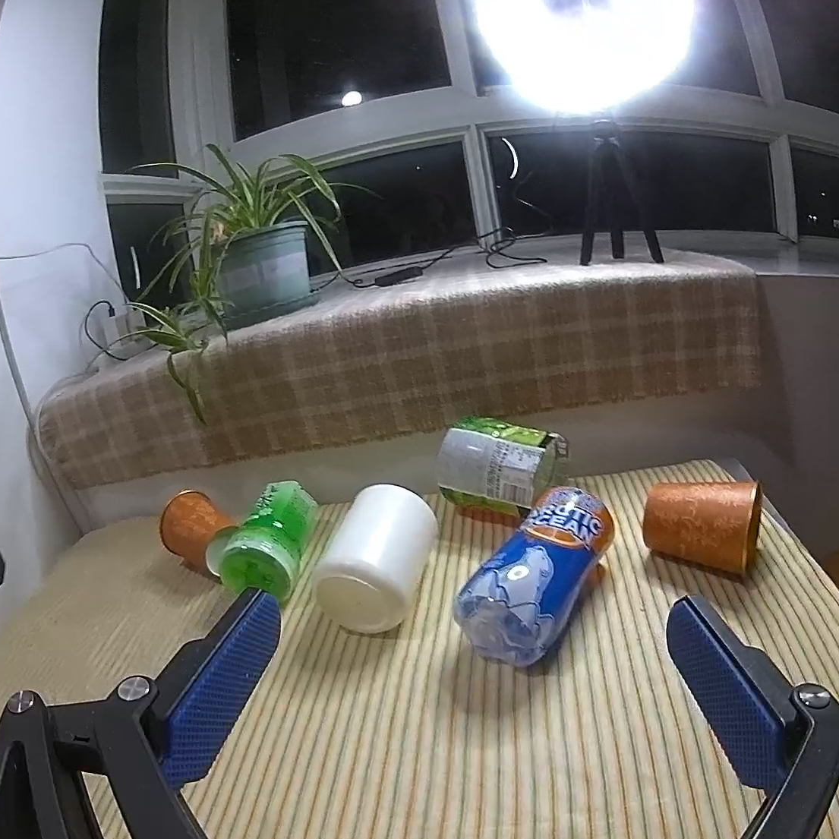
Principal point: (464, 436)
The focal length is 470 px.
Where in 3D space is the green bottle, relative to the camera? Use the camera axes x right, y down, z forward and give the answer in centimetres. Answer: [-15.5, 7.4, 33.0]
